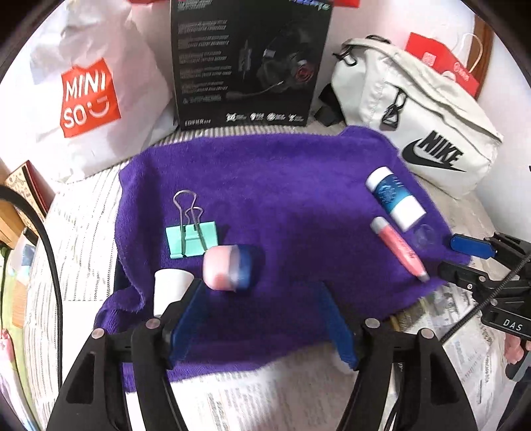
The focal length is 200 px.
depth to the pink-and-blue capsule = 140 millimeters
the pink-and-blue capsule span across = 35 millimeters
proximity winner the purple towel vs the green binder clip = The green binder clip
